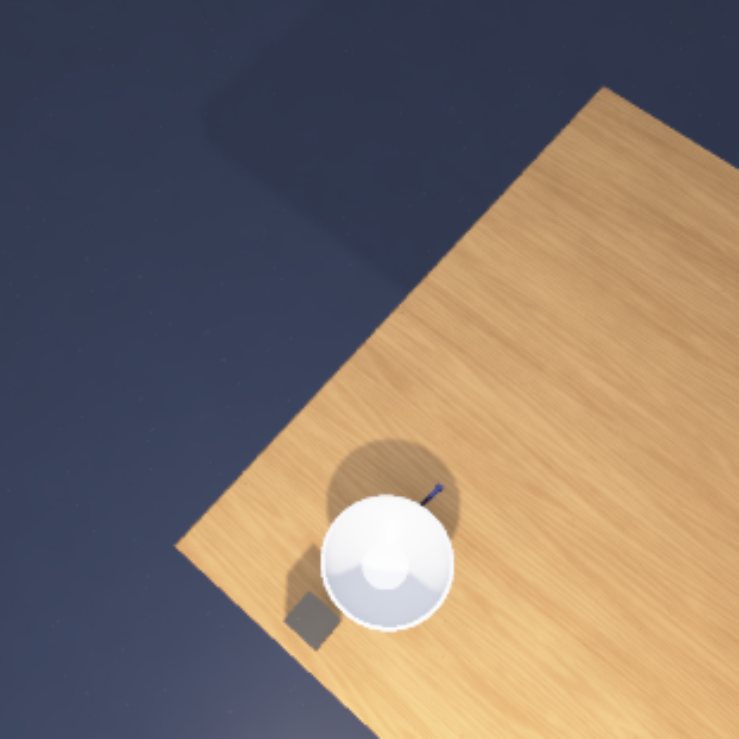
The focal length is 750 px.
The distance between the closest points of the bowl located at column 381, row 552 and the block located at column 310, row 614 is 0.7 cm.
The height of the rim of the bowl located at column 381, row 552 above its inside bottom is 3.5 cm.
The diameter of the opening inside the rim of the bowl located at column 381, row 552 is 11.5 cm.
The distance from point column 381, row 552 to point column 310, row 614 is 9.3 cm.
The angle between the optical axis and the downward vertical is 22 deg.
